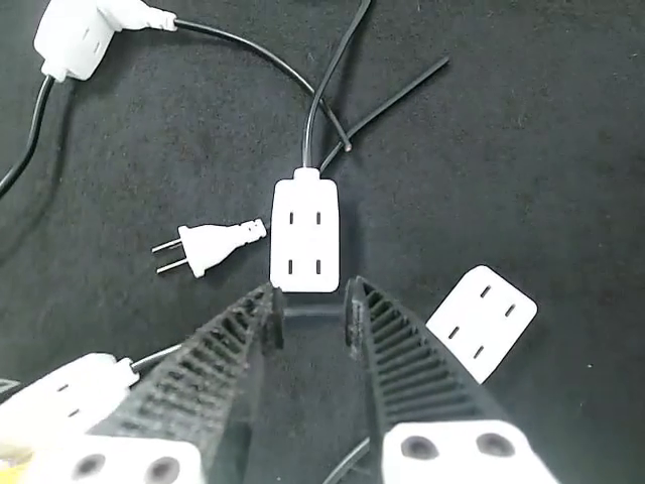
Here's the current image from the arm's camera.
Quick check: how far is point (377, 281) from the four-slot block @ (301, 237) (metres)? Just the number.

0.046

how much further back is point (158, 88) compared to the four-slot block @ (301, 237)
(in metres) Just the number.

0.060

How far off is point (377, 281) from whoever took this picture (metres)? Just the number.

0.206

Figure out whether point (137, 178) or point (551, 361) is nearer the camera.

point (551, 361)

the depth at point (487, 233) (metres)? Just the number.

0.206

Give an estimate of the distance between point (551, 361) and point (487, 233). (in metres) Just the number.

0.059

